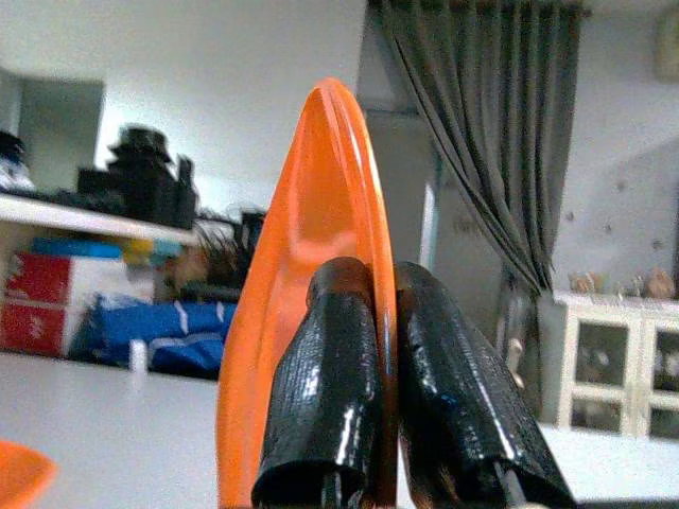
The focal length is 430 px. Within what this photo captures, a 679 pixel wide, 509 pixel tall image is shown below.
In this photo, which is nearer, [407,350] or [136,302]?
[407,350]

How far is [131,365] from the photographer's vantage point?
0.846m

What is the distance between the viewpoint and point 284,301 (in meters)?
0.187

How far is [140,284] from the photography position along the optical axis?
115.9 cm

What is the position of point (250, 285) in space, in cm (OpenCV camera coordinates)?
(-4.2, 1.8, 20.2)

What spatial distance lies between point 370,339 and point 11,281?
44.43 inches

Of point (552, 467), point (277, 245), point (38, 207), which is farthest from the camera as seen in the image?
point (38, 207)

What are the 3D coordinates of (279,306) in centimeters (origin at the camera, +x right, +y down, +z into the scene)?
(-2.6, 2.6, 18.9)

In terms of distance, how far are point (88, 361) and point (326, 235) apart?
0.949 meters

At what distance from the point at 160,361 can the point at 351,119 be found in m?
0.879

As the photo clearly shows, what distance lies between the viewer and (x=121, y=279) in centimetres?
108.0

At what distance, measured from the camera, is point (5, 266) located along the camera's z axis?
0.931 metres

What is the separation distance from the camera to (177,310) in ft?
3.000

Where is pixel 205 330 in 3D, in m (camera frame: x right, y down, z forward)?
(-0.282, 0.175, 0.904)

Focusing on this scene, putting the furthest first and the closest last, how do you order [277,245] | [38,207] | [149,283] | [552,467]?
[149,283], [38,207], [277,245], [552,467]

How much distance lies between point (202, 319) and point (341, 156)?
2.823 feet

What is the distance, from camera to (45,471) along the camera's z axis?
1.153 ft

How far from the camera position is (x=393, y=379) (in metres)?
0.067

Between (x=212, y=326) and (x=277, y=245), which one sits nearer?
(x=277, y=245)

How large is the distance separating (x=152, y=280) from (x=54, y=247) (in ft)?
0.940

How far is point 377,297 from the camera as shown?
7.5 centimetres

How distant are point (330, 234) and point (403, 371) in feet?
0.326

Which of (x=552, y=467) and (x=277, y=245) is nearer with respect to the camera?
(x=552, y=467)
